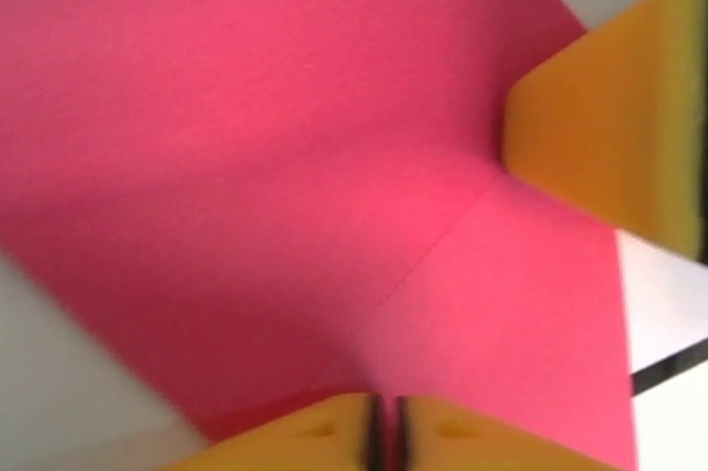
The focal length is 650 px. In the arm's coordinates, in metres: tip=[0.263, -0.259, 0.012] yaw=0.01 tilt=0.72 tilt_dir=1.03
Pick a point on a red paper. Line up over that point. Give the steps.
Red paper: at (201, 43)
Going straight down, the gripper lands at: (378, 420)
Error right in the image ~ -0.027 m
Error up in the image ~ 0.054 m
Image right, in the arm's axes = (cos(yaw), sin(yaw)) = (cos(0.01), sin(0.01)) = (1.000, 0.010)
Image up, in the arm's axes = (-sin(yaw), cos(yaw)) = (-0.010, 1.000)
Move = error right * image right + error up * image up = -0.027 * (1.000, 0.010) + 0.054 * (-0.010, 1.000) = (-0.028, 0.054) m
Goal = tip + move = (0.263, -0.259) + (-0.028, 0.054) = (0.235, -0.205) m
Length of the move = sqrt((-0.028)**2 + 0.054**2) = 0.061 m
Lined up before the move (within 0.02 m)? 0.061 >= 0.02, so no
